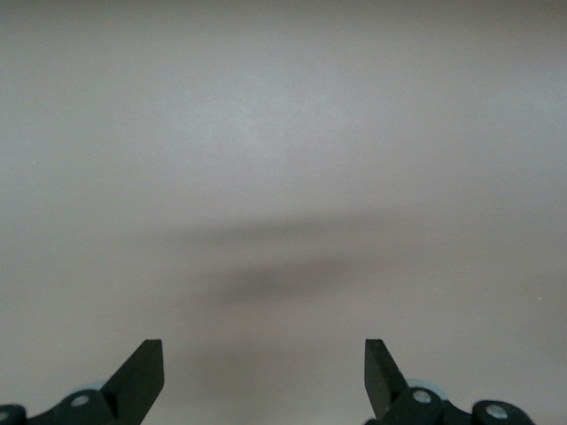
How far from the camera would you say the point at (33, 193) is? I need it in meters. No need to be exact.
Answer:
0.52 m
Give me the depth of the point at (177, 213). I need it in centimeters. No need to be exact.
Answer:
53 cm
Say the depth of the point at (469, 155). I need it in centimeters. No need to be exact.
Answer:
53 cm
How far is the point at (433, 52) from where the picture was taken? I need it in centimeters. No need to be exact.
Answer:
51 cm
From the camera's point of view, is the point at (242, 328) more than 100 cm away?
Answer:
no
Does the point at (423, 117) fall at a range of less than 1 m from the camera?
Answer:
yes
